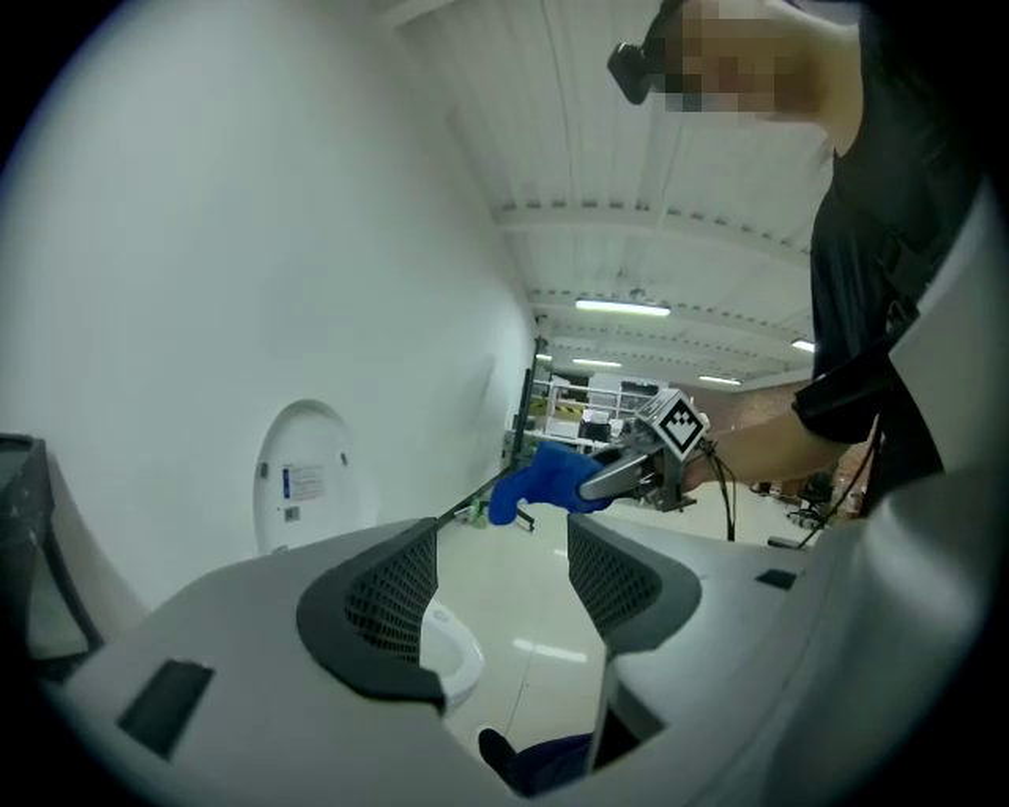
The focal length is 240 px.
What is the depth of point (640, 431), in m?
0.309
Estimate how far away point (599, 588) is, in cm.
6.9
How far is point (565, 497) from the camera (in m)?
0.282
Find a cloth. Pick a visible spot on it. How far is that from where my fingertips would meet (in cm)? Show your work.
Where the fingertips would meet: at (522, 512), depth ~ 11.0 cm
Cloth: at (538, 478), depth ~ 30.0 cm
Ahead = object depth - fingertip depth = 30.0 - 11.0 = 19.0 cm
Right of the fingertips ~ 3.3 cm
Down from the fingertips ~ 4.5 cm
Total distance = sqrt(ahead**2 + right**2 + down**2) = sqrt(19.0**2 + 3.3**2 + 4.5**2) = 19.8 cm
